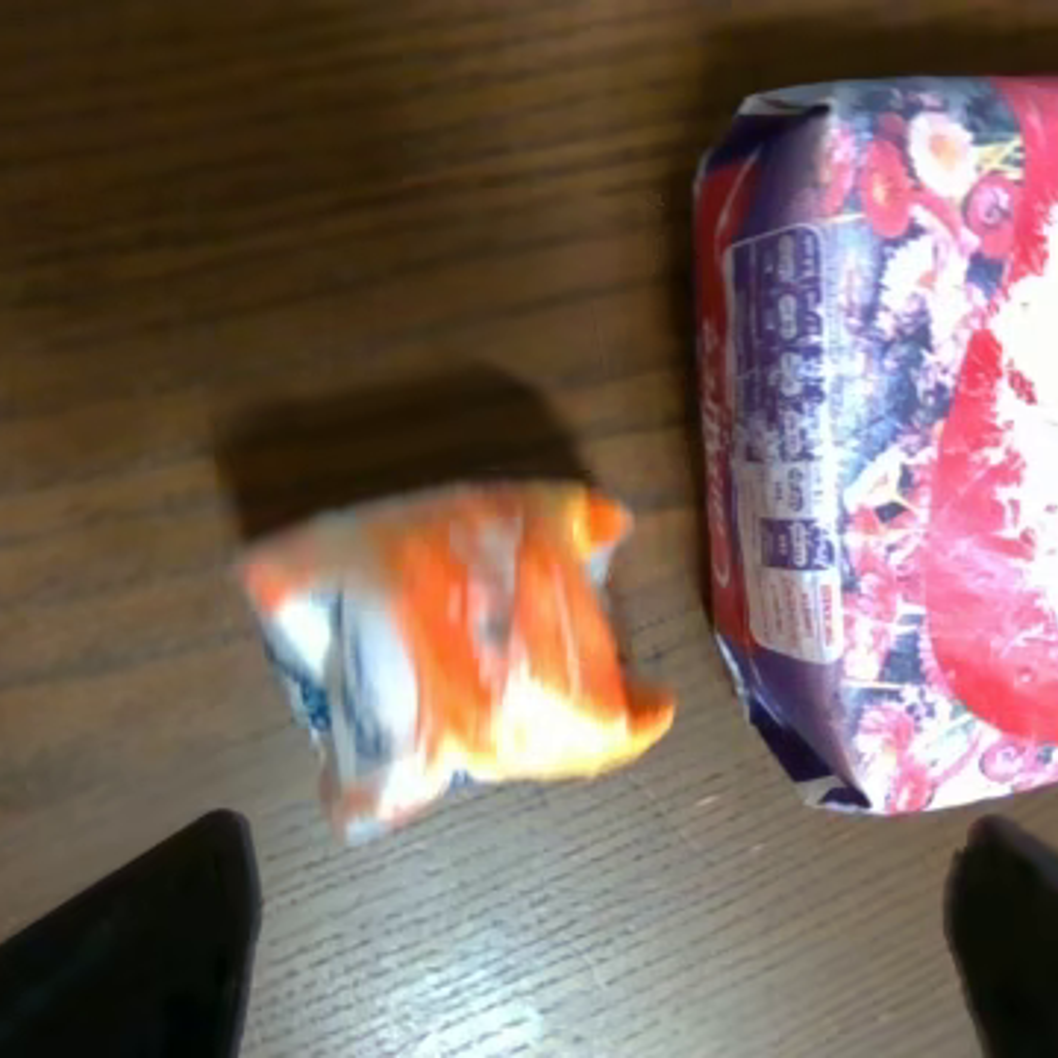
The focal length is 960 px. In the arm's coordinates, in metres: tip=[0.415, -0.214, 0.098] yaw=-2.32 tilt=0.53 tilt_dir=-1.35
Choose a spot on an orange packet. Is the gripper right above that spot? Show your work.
Orange packet: at (424, 592)
Spot straight below the gripper: (463, 721)
Error right in the image ~ -0.006 m
Error up in the image ~ 0.021 m
Image right, in the arm's axes = (cos(yaw), sin(yaw)) = (cos(-2.32), sin(-2.32)) = (-0.681, -0.732)
Image up, in the arm's axes = (-sin(yaw), cos(yaw)) = (0.732, -0.681)
Move = error right * image right + error up * image up = -0.006 * (-0.681, -0.732) + 0.021 * (0.732, -0.681) = (0.019, -0.010) m
Target = tip + move = (0.415, -0.214) + (0.019, -0.010) = (0.434, -0.224) m
Length of the move = sqrt(0.019**2 + (-0.010)**2) = 0.021 m
Lined up (within 0.02 m)? 0.021 >= 0.02, so no
